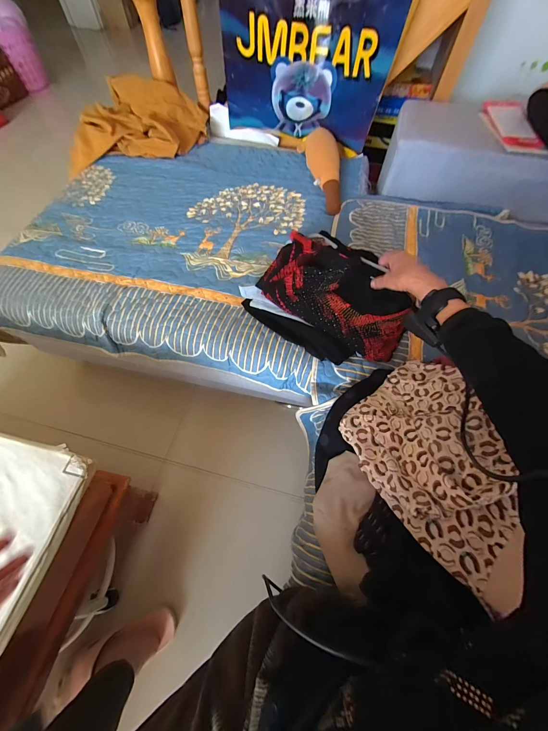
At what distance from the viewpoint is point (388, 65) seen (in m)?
0.706

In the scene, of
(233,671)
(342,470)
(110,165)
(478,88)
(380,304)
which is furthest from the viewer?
(478,88)

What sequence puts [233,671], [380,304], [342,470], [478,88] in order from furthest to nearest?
[478,88] > [380,304] > [342,470] > [233,671]

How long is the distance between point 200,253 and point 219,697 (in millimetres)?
778

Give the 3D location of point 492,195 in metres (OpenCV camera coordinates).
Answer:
(0.619, -0.481, 0.781)

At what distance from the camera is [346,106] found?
0.773 metres

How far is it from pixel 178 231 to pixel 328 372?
55.7cm

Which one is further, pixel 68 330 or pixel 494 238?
pixel 494 238

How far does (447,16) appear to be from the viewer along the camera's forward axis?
0.708 metres

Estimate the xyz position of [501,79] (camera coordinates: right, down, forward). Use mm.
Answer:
(840, -1056, 1019)

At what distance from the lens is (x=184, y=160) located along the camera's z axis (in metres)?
0.890

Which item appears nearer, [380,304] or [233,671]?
[233,671]

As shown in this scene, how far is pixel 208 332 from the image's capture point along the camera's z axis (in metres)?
0.598

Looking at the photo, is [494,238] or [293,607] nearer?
[293,607]

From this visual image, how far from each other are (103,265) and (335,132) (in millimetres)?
770

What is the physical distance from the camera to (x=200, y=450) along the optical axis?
0.856m

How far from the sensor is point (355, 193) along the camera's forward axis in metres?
0.828

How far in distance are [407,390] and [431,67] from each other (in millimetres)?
1644

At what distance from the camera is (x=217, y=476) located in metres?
0.847

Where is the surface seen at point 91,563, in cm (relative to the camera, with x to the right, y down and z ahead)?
(-34.7, 37.6, 52.3)

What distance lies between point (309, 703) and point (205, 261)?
75.5 cm

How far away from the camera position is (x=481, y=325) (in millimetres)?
368

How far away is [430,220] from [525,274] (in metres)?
0.274
